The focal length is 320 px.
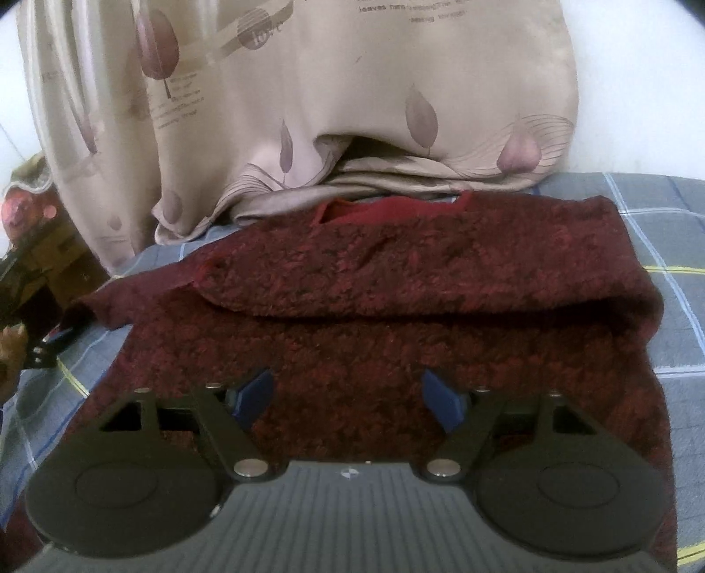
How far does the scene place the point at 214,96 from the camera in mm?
460

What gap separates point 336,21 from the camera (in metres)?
0.275

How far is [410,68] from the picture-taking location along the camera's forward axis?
1.091 ft

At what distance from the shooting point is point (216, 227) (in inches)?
21.53

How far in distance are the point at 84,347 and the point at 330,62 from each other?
1.655 ft

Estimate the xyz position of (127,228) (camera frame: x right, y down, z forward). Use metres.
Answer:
(-0.518, -0.149, 0.628)

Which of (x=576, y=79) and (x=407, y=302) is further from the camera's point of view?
(x=576, y=79)

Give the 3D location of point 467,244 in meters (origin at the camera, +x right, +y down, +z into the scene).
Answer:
(0.090, -0.036, 0.234)

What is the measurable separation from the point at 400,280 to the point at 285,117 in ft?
1.306

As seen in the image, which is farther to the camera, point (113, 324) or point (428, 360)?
point (113, 324)

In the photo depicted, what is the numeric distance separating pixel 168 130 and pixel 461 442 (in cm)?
56.0

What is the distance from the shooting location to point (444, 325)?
0.608 ft

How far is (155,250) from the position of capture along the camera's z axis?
22.90 inches

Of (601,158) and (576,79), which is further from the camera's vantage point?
(601,158)

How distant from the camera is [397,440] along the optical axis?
0.442 ft

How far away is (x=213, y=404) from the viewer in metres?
0.081

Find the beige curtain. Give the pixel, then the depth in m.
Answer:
(353, 110), 0.358 m

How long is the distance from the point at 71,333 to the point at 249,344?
0.453 metres

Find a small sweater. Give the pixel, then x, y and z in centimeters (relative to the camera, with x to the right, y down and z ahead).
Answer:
[397, 335], at (2.9, 2.5, 19.0)

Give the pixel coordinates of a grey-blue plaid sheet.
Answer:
[661,247]
